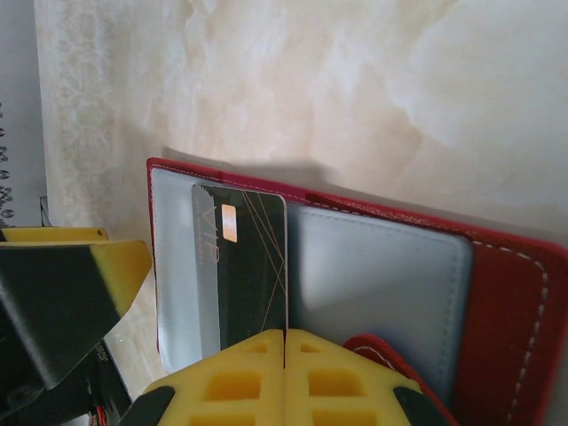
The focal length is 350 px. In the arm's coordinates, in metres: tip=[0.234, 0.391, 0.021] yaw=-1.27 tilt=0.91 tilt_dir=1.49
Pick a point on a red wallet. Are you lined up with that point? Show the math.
Red wallet: pixel (513, 333)
Where the gripper would land if it went straight down: (317, 335)
Offset right in the image ≈ 0.049 m
Offset up in the image ≈ 0.019 m
Image right, in the arm's axes = (cos(yaw), sin(yaw)) = (cos(-1.27), sin(-1.27)) = (0.296, -0.955)
Image up, in the arm's axes = (-sin(yaw), cos(yaw)) = (0.955, 0.296)
Move = offset right × image right + offset up × image up = 0.049 × (0.296, -0.955) + 0.019 × (0.955, 0.296) = (0.033, -0.041) m
Target = tip + move = (0.234, 0.391) + (0.033, -0.041) = (0.267, 0.350) m
Distance to move = √(0.033² + (-0.041)²) = 0.053 m
Lined up (within 0.02 m)? 0.053 ≥ 0.02, so no
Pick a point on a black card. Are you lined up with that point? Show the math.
Black card: pixel (240, 225)
Where the gripper would land if it went straight down: (317, 335)
Offset right in the image ≈ -0.022 m
Offset up in the image ≈ 0.030 m
Image right, in the arm's axes = (cos(yaw), sin(yaw)) = (cos(-1.27), sin(-1.27)) = (0.296, -0.955)
Image up, in the arm's axes = (-sin(yaw), cos(yaw)) = (0.955, 0.296)
Move = offset right × image right + offset up × image up = -0.022 × (0.296, -0.955) + 0.030 × (0.955, 0.296) = (0.022, 0.030) m
Target = tip + move = (0.234, 0.391) + (0.022, 0.030) = (0.256, 0.421) m
Distance to move = √(0.022² + 0.030²) = 0.037 m
Lined up (within 0.02 m)? 0.037 ≥ 0.02, so no
